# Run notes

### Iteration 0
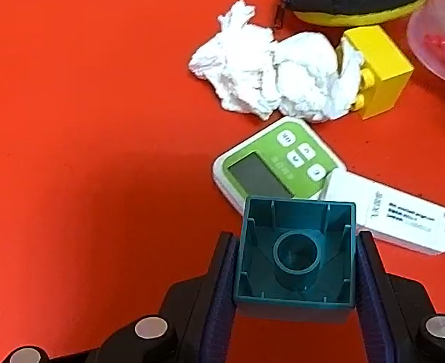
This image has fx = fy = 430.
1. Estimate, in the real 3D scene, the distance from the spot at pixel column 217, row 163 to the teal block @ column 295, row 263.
approximately 71 millimeters
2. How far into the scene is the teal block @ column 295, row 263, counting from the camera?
approximately 118 millimeters
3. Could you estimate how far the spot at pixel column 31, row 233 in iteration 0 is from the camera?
approximately 169 millimeters
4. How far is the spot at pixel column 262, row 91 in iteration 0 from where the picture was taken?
approximately 175 millimeters

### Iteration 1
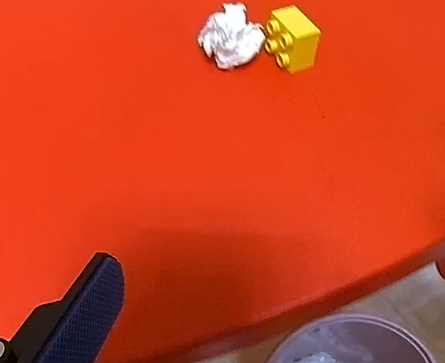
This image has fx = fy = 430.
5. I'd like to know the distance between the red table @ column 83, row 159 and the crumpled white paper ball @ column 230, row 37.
approximately 117 millimeters

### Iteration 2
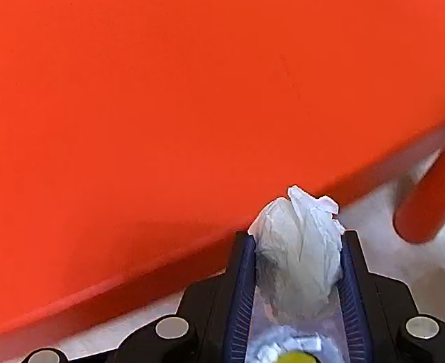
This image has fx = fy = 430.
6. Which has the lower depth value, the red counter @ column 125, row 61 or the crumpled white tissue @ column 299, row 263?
the crumpled white tissue
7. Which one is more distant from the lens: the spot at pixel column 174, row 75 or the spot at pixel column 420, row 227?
the spot at pixel column 420, row 227
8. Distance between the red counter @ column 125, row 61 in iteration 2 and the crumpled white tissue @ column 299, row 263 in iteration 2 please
approximately 212 millimeters
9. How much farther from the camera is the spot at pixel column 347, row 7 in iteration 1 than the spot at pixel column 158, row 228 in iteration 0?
153 millimeters
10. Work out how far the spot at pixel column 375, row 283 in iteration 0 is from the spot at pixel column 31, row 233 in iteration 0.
approximately 140 millimeters
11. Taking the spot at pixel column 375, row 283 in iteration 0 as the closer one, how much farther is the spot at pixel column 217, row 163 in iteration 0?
approximately 86 millimeters
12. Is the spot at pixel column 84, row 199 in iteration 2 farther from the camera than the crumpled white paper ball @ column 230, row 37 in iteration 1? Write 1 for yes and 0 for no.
0
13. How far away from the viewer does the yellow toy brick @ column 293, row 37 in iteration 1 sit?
approximately 256 millimeters
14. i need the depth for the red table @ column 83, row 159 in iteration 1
approximately 239 millimeters
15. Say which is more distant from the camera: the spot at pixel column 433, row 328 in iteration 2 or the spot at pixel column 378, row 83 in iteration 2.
the spot at pixel column 378, row 83 in iteration 2
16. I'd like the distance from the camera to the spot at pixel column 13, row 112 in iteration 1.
approximately 258 millimeters
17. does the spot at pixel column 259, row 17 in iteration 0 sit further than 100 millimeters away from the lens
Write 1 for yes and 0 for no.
1
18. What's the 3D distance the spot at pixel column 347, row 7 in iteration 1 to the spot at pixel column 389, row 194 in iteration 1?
approximately 182 millimeters
